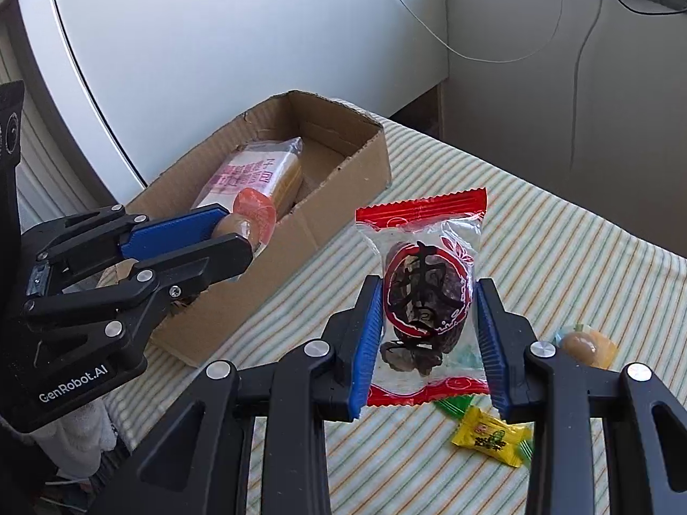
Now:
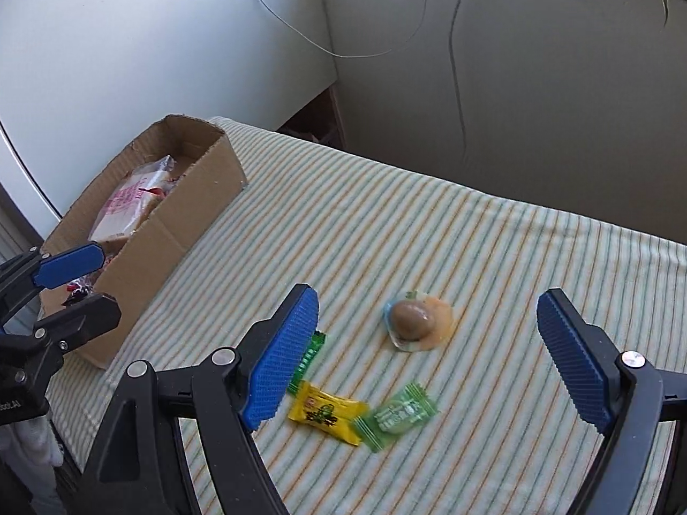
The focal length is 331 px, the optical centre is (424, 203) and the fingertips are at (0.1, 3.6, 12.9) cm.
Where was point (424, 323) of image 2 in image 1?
[592, 356]
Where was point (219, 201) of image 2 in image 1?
[363, 199]
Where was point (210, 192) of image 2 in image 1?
[359, 189]
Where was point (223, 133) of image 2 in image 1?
[379, 126]
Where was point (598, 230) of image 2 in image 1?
out of view
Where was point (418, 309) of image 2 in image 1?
[587, 342]
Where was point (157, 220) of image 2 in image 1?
[300, 214]
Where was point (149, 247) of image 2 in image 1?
[283, 241]
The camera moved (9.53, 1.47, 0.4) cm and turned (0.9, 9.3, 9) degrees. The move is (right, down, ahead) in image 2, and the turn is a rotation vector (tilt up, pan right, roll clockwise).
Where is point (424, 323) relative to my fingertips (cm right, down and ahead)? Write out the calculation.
Same point in image 1: (592, 356)
Lens distortion: too large to triangulate
Depth by eye ≈ 19.1 cm
Right of the camera ≈ 0.0 cm
Down from the camera ≈ 7.3 cm
Offset = (right, down, depth) - fingertips = (0.0, 7.3, 19.1) - (0.1, 3.6, 12.9) = (-0.1, 3.7, 6.2) cm
Would closing now pinch that exact spot? no
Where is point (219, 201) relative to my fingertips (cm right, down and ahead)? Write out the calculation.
Same point in image 1: (363, 199)
Lens distortion: too large to triangulate
Depth by eye ≈ 26.9 cm
Right of the camera ≈ -19.3 cm
Down from the camera ≈ -0.2 cm
Offset = (right, down, depth) - fingertips = (-19.3, -0.2, 26.9) - (0.1, 3.6, 12.9) = (-19.4, -3.8, 14.0) cm
Would closing now pinch that exact spot? no
